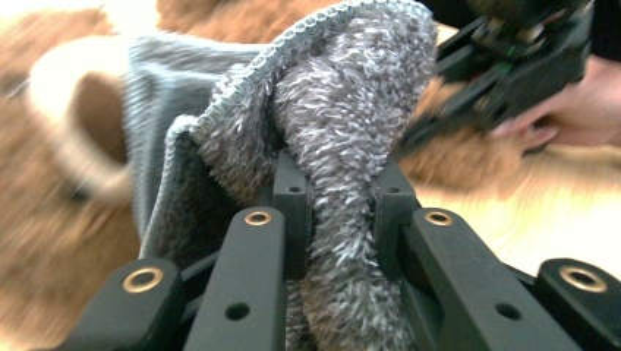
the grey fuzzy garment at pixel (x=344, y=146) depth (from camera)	90 mm
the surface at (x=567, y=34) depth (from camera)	178 mm
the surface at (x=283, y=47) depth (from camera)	99 mm
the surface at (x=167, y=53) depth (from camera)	118 mm
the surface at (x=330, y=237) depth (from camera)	85 mm
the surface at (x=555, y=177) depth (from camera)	248 mm
